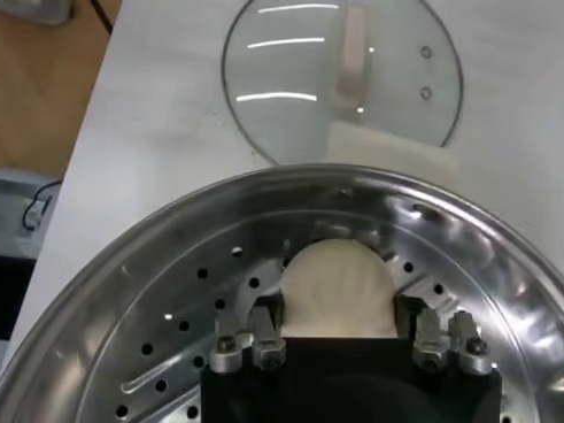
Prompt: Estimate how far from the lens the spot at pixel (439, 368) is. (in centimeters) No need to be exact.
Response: 14 centimeters

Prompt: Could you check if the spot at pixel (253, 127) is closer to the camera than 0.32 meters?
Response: nope

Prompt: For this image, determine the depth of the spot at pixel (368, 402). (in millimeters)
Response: 126 millimeters

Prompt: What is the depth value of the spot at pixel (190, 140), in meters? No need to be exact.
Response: 0.42 meters

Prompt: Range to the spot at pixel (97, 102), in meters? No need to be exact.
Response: 0.43 meters

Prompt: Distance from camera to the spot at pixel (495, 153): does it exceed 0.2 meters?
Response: yep

